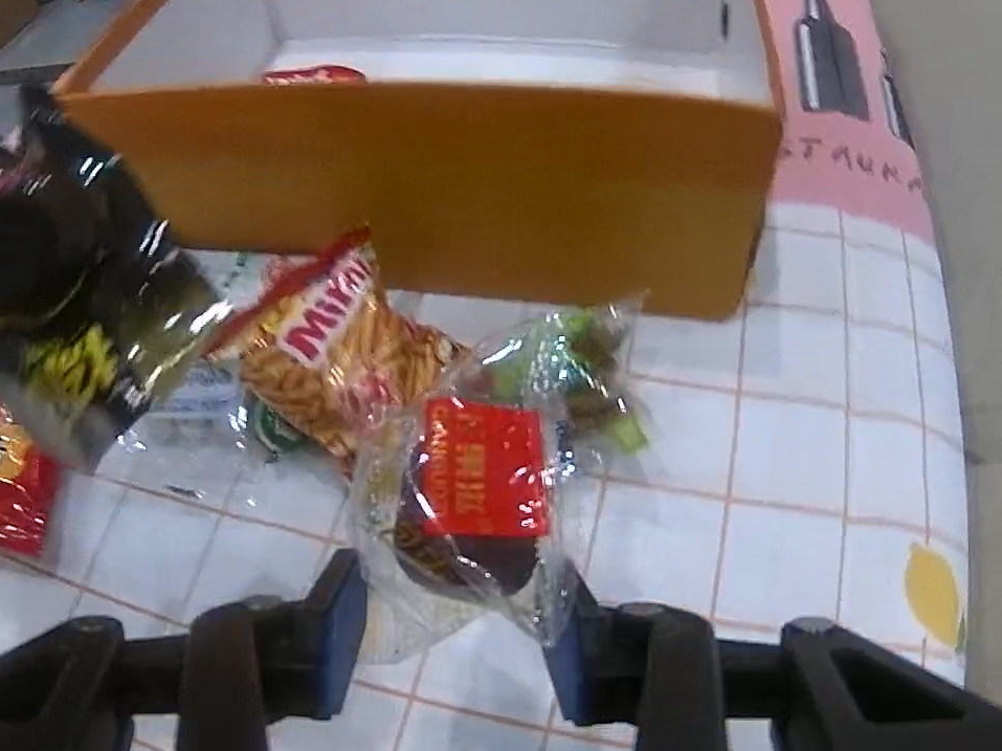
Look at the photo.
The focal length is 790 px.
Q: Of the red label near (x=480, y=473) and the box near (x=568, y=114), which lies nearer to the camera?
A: The red label is closer to the camera.
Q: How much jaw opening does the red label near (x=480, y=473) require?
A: About 0.020 metres.
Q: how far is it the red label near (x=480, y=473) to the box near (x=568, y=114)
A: It's about 0.170 metres.
